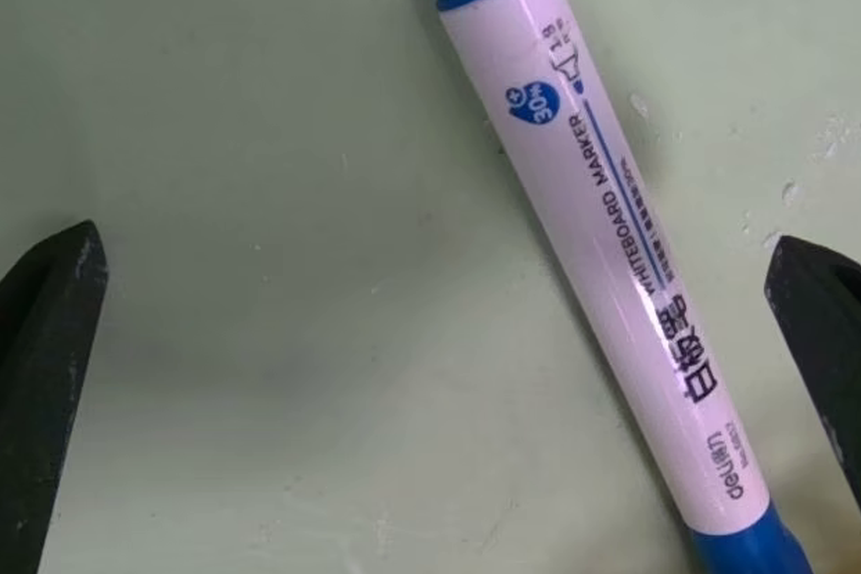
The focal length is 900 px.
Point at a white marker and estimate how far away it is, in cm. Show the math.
Location: (621, 289)
Edges: (586, 319), (679, 279)
Size in pixels = sqrt((679 - 586)^2 + (319 - 279)^2) = 101 px
Actual size ≈ 1.5 cm
Depth = focal length * actual size / size in pixels = 900 * 1.5 / 101 = 13.4 cm
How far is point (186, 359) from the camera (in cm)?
13.4
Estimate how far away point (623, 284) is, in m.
0.134
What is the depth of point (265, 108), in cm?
12.7
